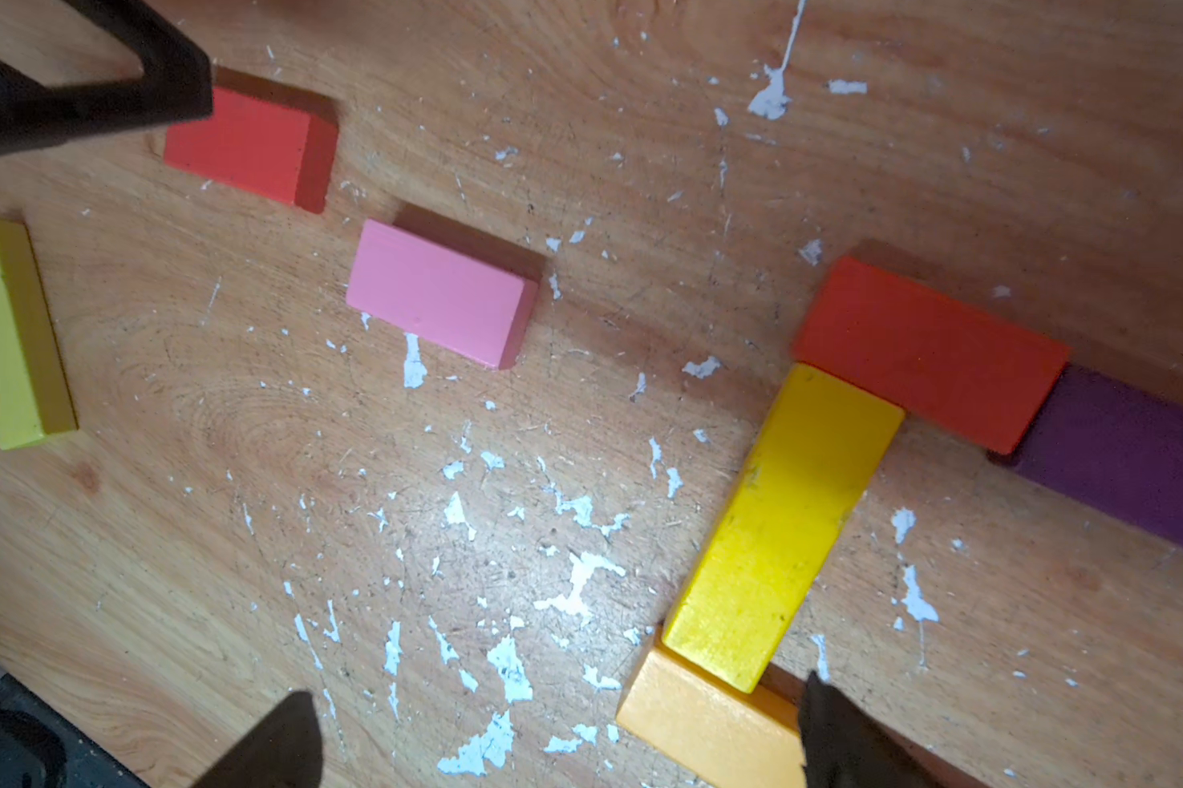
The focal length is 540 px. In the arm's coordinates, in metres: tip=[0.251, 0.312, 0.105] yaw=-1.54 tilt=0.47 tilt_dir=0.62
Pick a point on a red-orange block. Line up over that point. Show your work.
Red-orange block: at (929, 353)
Where the gripper would land: (638, 550)
Error right in the image ≈ 0.078 m
Error up in the image ≈ 0.061 m
Image right, in the arm's axes = (cos(yaw), sin(yaw)) = (cos(-1.54), sin(-1.54)) = (0.031, -1.000)
Image up, in the arm's axes = (-sin(yaw), cos(yaw)) = (1.000, 0.031)
Move = error right * image right + error up * image up = 0.078 * (0.031, -1.000) + 0.061 * (1.000, 0.031) = (0.063, -0.076) m
Goal = tip + move = (0.251, 0.312) + (0.063, -0.076) = (0.314, 0.236) m
Distance to move = sqrt(0.063^2 + (-0.076)^2) = 0.099 m
Lined up before the move (within 0.02 m)? 0.099 >= 0.02, so no
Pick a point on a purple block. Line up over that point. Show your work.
Purple block: at (1170, 465)
Where the gripper would land: (638, 550)
Error right in the image ≈ 0.130 m
Error up in the image ≈ 0.035 m
Image right, in the arm's axes = (cos(yaw), sin(yaw)) = (cos(-1.54), sin(-1.54)) = (0.031, -1.000)
Image up, in the arm's axes = (-sin(yaw), cos(yaw)) = (1.000, 0.031)
Move = error right * image right + error up * image up = 0.130 * (0.031, -1.000) + 0.035 * (1.000, 0.031) = (0.039, -0.129) m
Goal = tip + move = (0.251, 0.312) + (0.039, -0.129) = (0.290, 0.183) m
Distance to move = sqrt(0.039^2 + (-0.129)^2) = 0.135 m
Lined up before the move (within 0.02 m)? 0.135 >= 0.02, so no
